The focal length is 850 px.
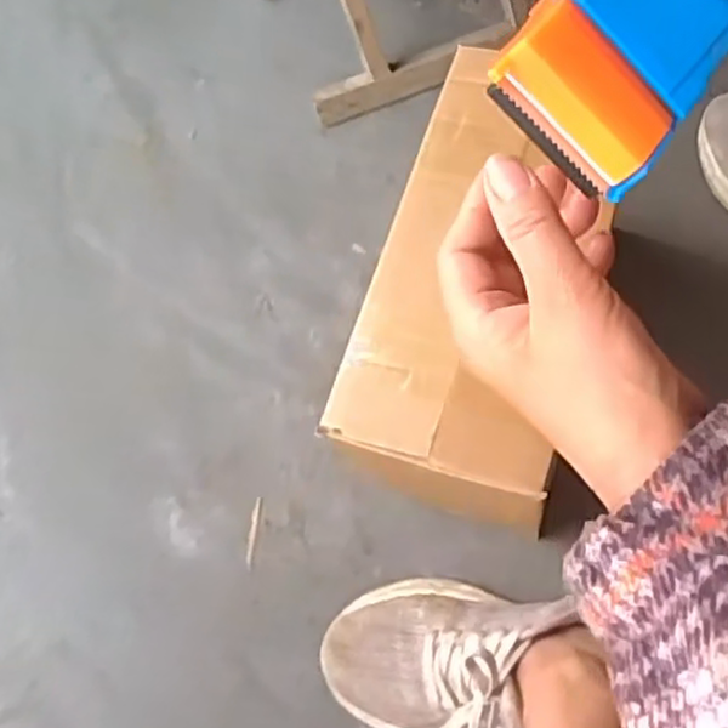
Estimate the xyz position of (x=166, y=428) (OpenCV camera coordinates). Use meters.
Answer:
(-0.145, 0.043, 0.749)

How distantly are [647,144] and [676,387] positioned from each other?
0.263 ft

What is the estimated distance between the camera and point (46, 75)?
853mm

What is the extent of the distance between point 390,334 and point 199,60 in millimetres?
461

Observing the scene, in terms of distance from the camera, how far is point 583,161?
26.7 cm

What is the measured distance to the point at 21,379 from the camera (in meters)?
0.779

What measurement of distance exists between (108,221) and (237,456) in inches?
9.42

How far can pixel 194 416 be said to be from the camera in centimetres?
74.7

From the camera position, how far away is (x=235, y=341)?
75.7cm

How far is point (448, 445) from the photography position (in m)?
0.466

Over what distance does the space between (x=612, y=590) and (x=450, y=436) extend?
0.709 ft

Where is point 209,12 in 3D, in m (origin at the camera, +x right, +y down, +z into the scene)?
(-0.144, -0.345, 0.835)

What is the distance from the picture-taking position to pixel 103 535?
73.7 centimetres

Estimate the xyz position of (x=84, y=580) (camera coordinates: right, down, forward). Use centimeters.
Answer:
(-19.2, 15.0, 73.0)

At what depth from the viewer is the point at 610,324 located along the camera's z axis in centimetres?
25.9

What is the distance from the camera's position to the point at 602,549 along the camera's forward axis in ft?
0.832

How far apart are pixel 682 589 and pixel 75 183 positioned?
70.1cm
